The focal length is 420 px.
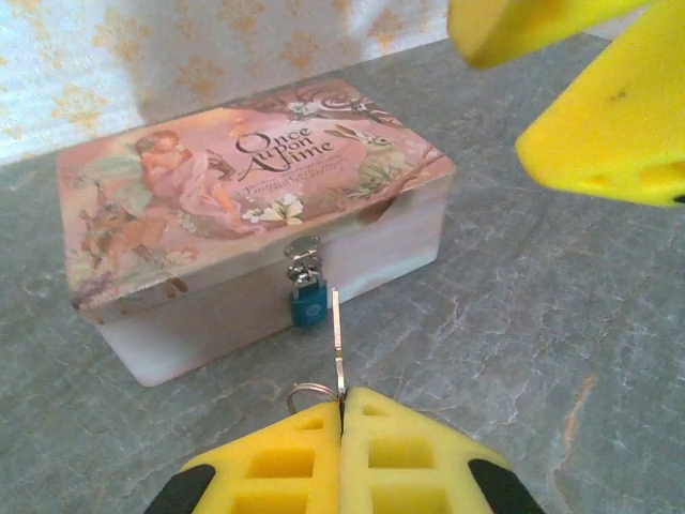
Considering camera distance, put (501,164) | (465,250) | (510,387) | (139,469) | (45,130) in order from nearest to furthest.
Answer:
(139,469), (510,387), (465,250), (501,164), (45,130)

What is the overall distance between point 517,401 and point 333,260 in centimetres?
14.1

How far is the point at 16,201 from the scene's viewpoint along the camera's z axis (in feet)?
1.372

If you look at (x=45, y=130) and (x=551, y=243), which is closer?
(x=551, y=243)

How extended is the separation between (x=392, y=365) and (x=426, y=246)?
3.77 inches

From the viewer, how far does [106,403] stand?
26.3 cm

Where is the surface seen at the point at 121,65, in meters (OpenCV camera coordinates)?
(-0.248, -0.221, 0.479)

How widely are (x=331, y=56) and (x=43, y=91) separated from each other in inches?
14.37

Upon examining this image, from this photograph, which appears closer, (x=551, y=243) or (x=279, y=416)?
(x=279, y=416)

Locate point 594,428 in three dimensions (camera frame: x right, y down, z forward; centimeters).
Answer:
(14.8, 9.8, 23.9)

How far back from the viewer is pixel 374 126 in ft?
1.048

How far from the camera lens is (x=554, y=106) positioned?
10.4cm

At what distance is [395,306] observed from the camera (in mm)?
307

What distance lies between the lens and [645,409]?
0.246 meters

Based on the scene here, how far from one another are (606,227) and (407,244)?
0.189m

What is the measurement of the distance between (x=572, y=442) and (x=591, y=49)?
0.627m

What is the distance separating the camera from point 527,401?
25.3 centimetres

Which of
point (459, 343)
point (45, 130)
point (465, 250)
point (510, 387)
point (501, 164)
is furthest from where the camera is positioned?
point (45, 130)

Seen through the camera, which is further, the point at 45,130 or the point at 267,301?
the point at 45,130

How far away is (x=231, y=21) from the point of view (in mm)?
512

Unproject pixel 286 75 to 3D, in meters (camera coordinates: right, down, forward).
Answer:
(-0.072, -0.256, 0.589)

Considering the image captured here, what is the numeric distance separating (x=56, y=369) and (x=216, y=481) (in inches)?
11.11

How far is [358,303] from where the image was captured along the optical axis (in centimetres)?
31.0
